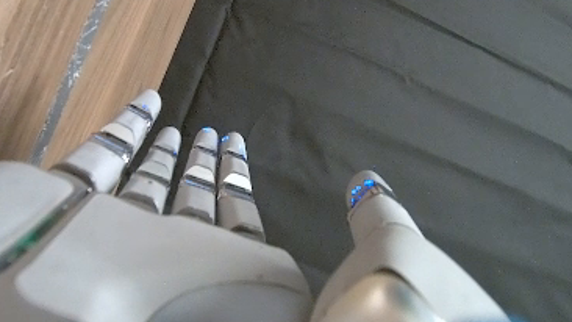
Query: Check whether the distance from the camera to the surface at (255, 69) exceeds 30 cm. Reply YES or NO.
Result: YES
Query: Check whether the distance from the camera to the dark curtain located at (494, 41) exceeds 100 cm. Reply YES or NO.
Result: NO
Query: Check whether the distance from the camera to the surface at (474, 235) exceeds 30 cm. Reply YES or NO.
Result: YES
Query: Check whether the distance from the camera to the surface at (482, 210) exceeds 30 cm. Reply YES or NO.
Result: YES
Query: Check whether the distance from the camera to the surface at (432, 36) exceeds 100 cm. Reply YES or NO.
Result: NO
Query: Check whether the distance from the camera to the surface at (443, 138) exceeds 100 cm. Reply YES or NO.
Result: NO
